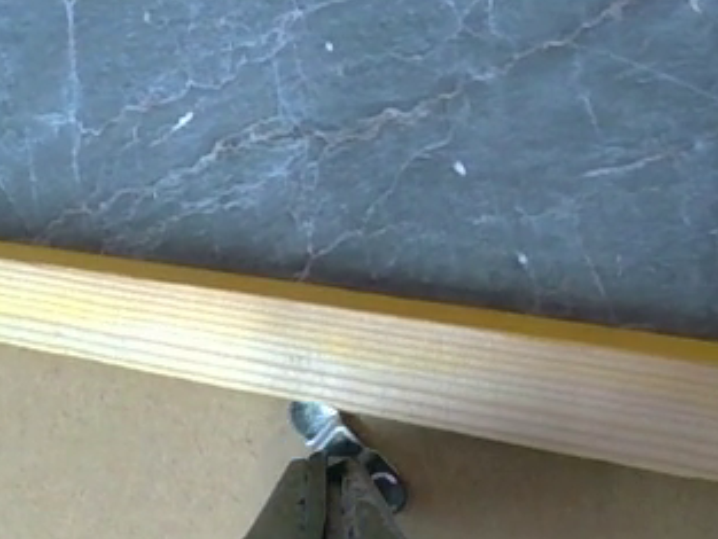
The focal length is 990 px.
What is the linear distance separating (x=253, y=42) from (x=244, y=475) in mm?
72

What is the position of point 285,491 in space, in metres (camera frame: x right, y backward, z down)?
(-0.009, -0.122, 0.028)

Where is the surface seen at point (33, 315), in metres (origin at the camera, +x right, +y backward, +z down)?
(-0.055, -0.167, 0.008)

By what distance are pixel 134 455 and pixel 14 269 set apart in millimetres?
38

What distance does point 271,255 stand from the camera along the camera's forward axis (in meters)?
0.168

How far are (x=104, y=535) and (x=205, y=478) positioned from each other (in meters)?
0.025

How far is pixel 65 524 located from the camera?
179 millimetres

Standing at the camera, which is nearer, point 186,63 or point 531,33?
point 531,33

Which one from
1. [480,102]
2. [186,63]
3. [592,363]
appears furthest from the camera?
[186,63]

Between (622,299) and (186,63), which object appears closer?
(622,299)

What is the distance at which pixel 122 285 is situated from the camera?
0.521ft

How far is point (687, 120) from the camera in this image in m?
0.140

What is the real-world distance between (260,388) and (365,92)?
4.9 centimetres

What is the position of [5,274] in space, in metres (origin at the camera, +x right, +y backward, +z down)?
(-0.060, -0.168, 0.001)

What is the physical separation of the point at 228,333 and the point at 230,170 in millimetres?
32

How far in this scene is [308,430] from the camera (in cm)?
15.7

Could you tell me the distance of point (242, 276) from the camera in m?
0.169

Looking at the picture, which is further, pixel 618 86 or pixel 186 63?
pixel 186 63

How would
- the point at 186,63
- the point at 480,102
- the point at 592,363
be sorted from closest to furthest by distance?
the point at 592,363, the point at 480,102, the point at 186,63

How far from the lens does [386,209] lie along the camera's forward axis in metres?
0.159

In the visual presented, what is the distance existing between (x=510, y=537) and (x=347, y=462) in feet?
0.094

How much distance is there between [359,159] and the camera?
0.526 feet

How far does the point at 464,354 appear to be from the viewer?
13.7 cm
